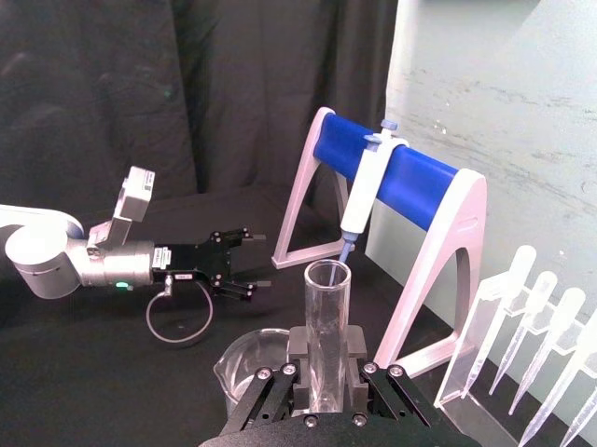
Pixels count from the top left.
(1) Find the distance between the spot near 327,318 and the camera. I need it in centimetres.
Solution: ~13.5 cm
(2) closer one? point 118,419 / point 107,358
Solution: Point 118,419
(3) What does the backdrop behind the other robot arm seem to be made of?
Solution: Dark fabric
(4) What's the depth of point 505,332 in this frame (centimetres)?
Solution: ~74.0 cm
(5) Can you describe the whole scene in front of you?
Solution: My gripper is holding a clear, tall cylindrical vessel near a glass beaker on a dark surface. Ahead is a pipette hanging on a pink and blue stand, with another robot arm and its black gripper off to the left. On the right, several plastic droppers sit in a clear rack beside a pale, scuffed wall.
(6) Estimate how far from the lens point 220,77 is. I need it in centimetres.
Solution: ~79.3 cm
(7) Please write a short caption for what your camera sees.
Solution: A robot gripper holds a clear cylinder beside a pipette stand while a second robot arm waits nearby.
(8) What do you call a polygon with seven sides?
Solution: A polygon with seven sides is called a heptagon.
